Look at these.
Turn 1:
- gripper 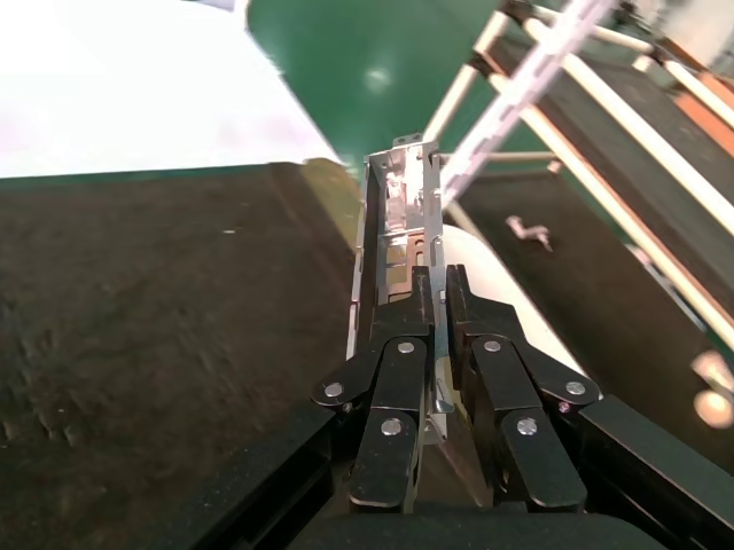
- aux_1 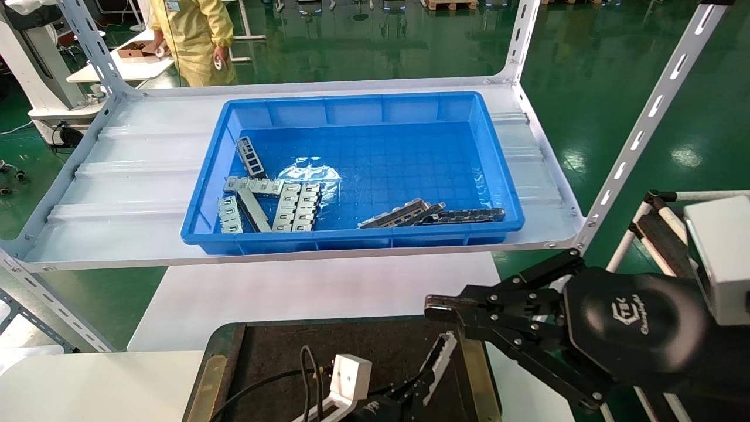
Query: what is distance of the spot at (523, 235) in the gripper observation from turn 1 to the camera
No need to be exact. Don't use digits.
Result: One hundred twenty-five centimetres
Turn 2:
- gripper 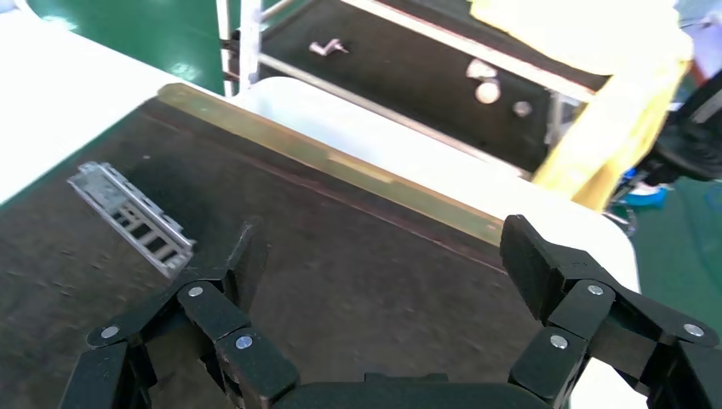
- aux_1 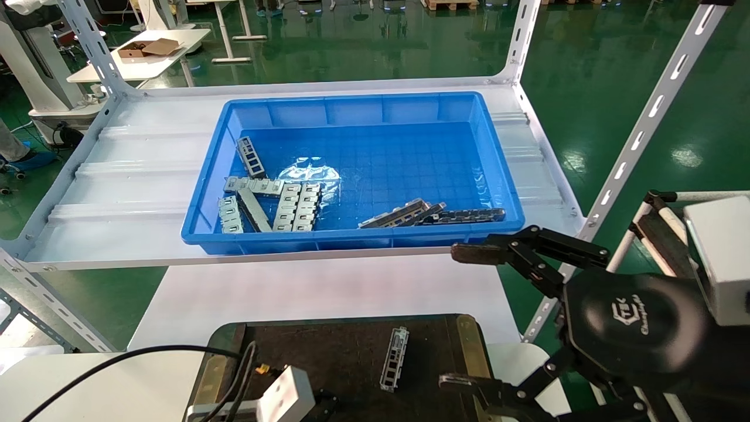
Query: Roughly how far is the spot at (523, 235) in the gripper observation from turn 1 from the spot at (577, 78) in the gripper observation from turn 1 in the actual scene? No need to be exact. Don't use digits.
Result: Forty-eight centimetres
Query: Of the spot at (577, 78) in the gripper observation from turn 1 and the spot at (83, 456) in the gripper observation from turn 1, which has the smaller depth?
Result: The spot at (83, 456) in the gripper observation from turn 1
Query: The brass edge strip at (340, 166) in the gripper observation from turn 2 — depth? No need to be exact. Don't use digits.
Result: Forty-three centimetres
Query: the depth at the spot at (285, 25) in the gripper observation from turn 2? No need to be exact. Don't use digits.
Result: One hundred thirty-six centimetres
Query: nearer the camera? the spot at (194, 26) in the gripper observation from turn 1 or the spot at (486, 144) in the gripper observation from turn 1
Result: The spot at (486, 144) in the gripper observation from turn 1
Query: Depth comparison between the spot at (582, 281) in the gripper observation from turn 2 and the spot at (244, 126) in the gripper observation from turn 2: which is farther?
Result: The spot at (244, 126) in the gripper observation from turn 2
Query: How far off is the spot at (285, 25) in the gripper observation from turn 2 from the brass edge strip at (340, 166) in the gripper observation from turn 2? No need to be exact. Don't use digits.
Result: One hundred fifteen centimetres
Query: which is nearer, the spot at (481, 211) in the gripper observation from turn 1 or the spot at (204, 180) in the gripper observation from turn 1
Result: The spot at (204, 180) in the gripper observation from turn 1
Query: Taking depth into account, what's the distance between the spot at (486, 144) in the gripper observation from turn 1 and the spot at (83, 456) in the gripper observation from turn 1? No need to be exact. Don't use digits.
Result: Forty centimetres
